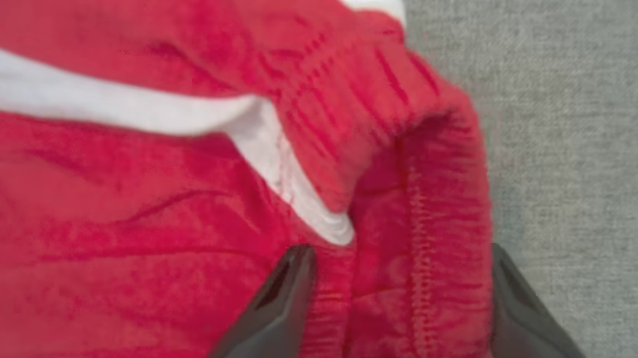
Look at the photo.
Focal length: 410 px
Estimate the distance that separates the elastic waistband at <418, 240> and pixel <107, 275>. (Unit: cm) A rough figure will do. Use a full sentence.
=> Measured point to point, the elastic waistband at <418, 240> and pixel <107, 275> are 8 cm apart.
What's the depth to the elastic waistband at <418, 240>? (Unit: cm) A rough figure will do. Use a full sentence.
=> Seen from the camera, the elastic waistband at <418, 240> lies at a depth of 9 cm.
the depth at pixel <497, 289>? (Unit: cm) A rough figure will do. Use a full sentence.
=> The image puts pixel <497, 289> at a depth of 8 cm.
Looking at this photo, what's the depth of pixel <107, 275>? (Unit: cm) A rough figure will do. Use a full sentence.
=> In camera coordinates, pixel <107, 275> has a depth of 11 cm.
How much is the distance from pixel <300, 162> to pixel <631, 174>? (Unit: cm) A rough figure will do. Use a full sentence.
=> The estimated distance from pixel <631, 174> to pixel <300, 162> is 8 cm.
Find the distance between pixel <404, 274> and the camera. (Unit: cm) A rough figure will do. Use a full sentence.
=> The z-distance from the camera to pixel <404, 274> is 10 cm.
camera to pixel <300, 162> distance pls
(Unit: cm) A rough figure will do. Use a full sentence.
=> The camera is separated from pixel <300, 162> by 10 cm.
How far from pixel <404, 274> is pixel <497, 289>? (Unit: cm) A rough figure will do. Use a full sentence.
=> Taking depth into account, pixel <497, 289> and pixel <404, 274> are 2 cm apart.
